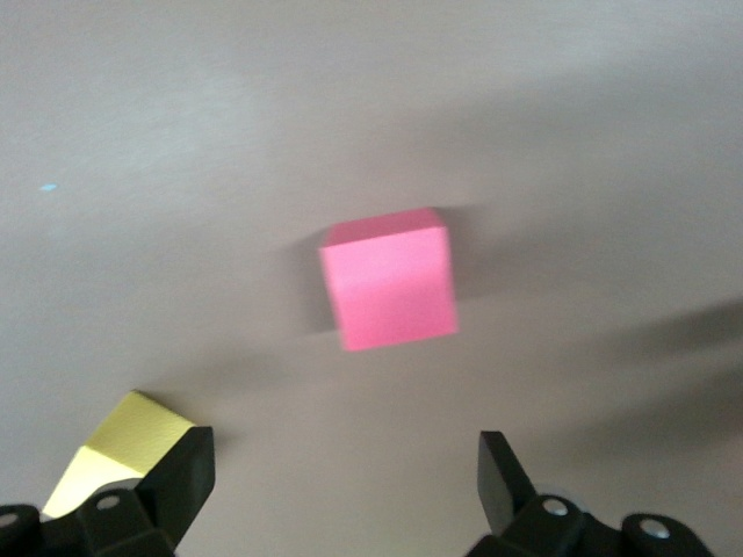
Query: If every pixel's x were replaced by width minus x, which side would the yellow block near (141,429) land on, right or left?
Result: right
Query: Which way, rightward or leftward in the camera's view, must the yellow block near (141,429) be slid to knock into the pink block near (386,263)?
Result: rightward
